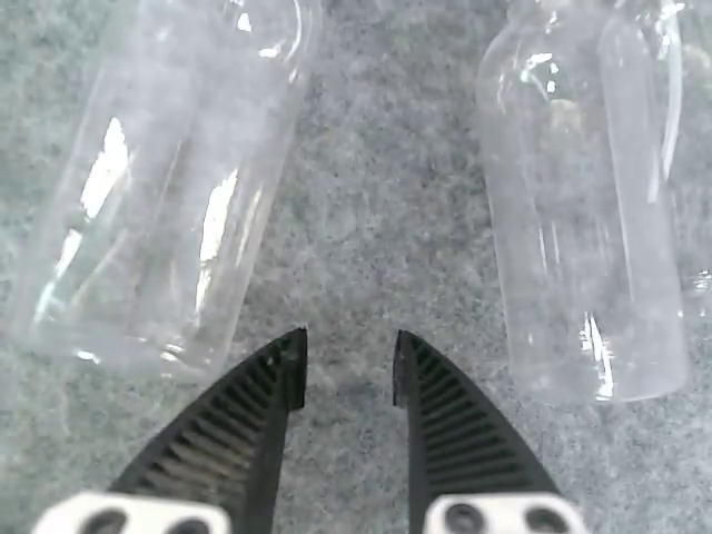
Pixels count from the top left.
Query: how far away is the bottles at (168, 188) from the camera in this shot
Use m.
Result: around 0.129 m
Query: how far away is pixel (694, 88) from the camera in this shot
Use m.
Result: around 0.163 m
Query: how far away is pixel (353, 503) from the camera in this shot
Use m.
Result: around 0.136 m
